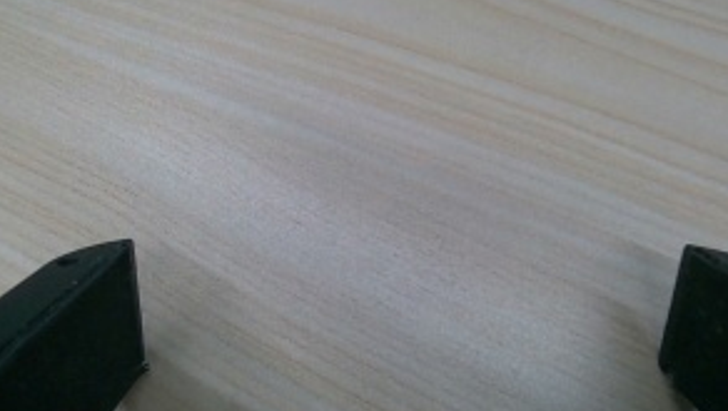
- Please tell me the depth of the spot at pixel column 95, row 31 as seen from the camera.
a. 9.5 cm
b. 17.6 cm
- b.
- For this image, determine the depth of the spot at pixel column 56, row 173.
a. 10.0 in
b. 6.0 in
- b.
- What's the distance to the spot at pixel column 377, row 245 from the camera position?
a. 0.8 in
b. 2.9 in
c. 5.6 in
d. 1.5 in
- c.
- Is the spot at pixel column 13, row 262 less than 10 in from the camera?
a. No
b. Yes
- b.
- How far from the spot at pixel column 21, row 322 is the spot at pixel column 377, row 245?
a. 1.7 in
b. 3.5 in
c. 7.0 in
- b.
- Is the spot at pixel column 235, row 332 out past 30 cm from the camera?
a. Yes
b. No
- b.
